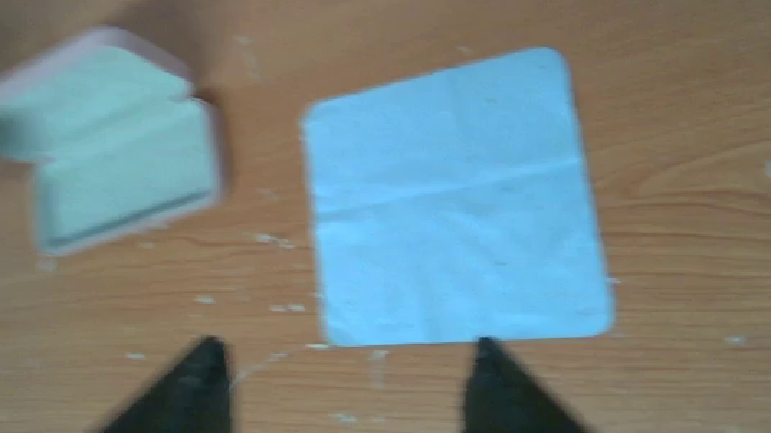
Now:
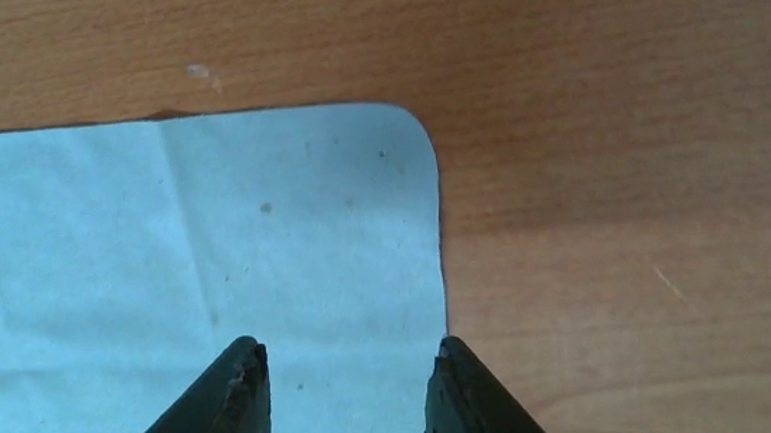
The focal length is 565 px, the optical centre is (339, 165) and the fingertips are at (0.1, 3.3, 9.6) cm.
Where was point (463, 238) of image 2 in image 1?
[585, 100]
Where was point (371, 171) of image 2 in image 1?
[539, 76]
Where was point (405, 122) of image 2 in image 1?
[552, 53]
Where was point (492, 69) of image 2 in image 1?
[587, 26]
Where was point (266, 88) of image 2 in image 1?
[491, 50]
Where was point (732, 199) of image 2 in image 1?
[709, 61]
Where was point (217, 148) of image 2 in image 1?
[470, 78]
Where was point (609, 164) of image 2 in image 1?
[647, 55]
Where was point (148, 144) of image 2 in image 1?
[440, 81]
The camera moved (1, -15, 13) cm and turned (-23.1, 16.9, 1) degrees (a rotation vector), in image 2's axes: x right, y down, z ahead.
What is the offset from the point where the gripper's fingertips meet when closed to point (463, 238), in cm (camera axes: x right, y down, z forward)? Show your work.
Same point in image 1: (585, 100)
Lens distortion: small
With the camera's turn undone = (585, 100) rotated by (23.1, -16.9, -1) degrees = (419, -144)
Shift in y = -144 - 238 = -382 px
Pixels from centre = -144 - 165 = -309 px
Depth = (focal length * move down - pixels from centre * move ahead) / shift = (565 * (-15) - (-309) * 13) / (-382) = (-8475 - (-4017)) / (-382) = -4458 / (-382) = 11.7 cm
Right of the camera = (x - centre x) * depth / focal length = (463 - 339) * 11.7 / 565 = 2.6 cm
Down from the camera = (y - centre y) * depth / focal length = (238 - 165) * 11.7 / 565 = 1.5 cm
From the fingertips = (right, down, depth) - fingertips = (2.6, 1.5, 11.7) - (0.1, 3.3, 9.6) = (2.5, -1.8, 2.1) cm
Between the fingers? no
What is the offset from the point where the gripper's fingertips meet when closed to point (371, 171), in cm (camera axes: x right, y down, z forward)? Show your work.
Same point in image 1: (539, 76)
Lens distortion: small
With the camera's turn undone = (539, 76) rotated by (23.1, -16.9, -1) degrees = (375, -178)
Shift in y = -178 - 171 = -349 px
Pixels from centre = -178 - 165 = -343 px
Depth = (focal length * move down - pixels from centre * move ahead) / shift = (565 * (-15) - (-343) * 13) / (-349) = (-8475 - (-4459)) / (-349) = -4016 / (-349) = 11.5 cm
Right of the camera = (x - centre x) * depth / focal length = (371 - 339) * 11.5 / 565 = 0.7 cm
Down from the camera = (y - centre y) * depth / focal length = (171 - 165) * 11.5 / 565 = 0.1 cm
From the fingertips = (right, down, depth) - fingertips = (0.7, 0.1, 11.5) - (0.1, 3.3, 9.6) = (0.6, -3.2, 1.9) cm
Between the fingers? no
